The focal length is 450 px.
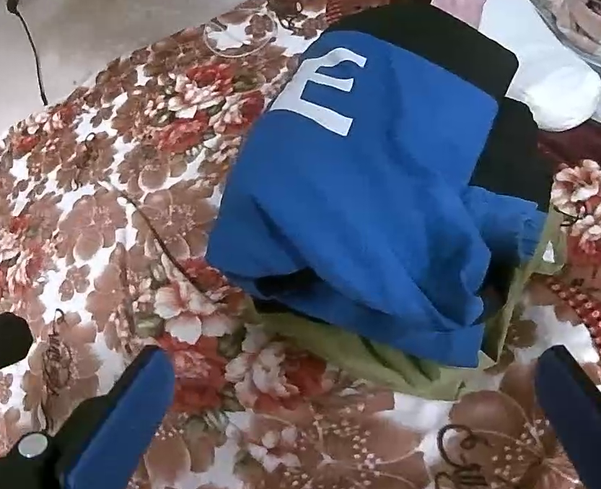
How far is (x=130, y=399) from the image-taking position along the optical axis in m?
0.097

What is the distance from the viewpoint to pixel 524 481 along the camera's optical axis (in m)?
0.336

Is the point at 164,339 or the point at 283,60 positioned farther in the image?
the point at 283,60

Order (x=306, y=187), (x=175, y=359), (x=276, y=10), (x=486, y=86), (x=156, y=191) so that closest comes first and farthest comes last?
1. (x=306, y=187)
2. (x=486, y=86)
3. (x=175, y=359)
4. (x=156, y=191)
5. (x=276, y=10)

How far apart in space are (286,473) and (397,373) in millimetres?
167

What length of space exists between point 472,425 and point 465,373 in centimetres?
5.5

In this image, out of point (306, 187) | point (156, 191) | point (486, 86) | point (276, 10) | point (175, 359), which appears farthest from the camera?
point (276, 10)

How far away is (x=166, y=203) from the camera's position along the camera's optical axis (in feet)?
2.705

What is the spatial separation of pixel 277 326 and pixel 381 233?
9.63 inches

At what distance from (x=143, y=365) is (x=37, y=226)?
3.413ft

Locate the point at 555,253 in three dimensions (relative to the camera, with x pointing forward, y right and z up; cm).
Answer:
(45.8, 29.6, -1.2)

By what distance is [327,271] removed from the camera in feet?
1.015

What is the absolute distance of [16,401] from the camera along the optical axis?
25.34 inches

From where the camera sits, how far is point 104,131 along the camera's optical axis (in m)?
1.085

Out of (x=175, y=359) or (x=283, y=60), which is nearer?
(x=175, y=359)

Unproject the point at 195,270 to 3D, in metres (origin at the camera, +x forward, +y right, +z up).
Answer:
(0.684, -0.165, -0.041)

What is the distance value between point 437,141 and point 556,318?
0.784ft

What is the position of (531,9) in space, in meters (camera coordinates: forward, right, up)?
(0.705, 0.447, 0.472)

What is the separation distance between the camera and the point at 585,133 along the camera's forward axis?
53.7 centimetres

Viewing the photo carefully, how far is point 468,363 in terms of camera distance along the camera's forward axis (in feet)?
1.177

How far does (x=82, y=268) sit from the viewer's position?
78.8 cm

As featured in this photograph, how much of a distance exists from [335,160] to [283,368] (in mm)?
290
